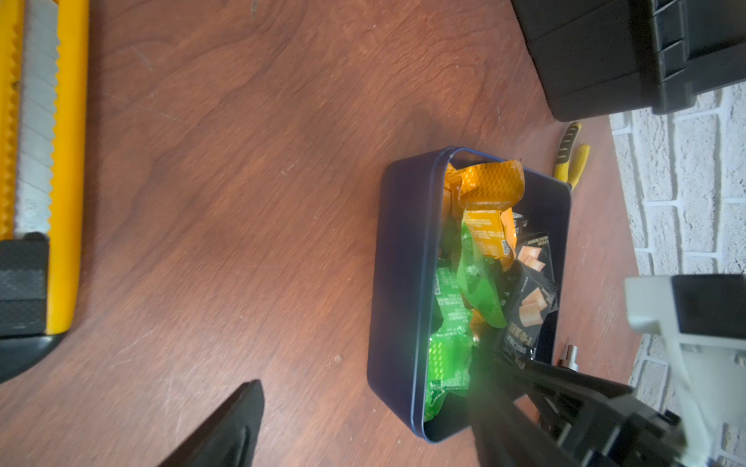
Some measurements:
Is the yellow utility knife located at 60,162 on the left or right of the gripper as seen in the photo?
left
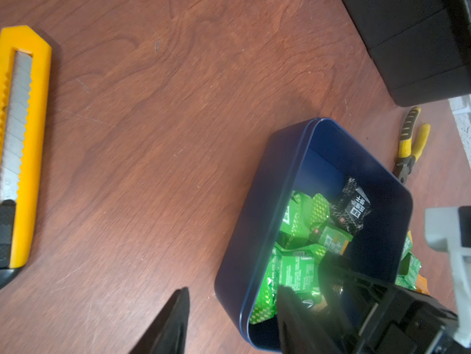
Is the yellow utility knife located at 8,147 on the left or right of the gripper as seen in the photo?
left
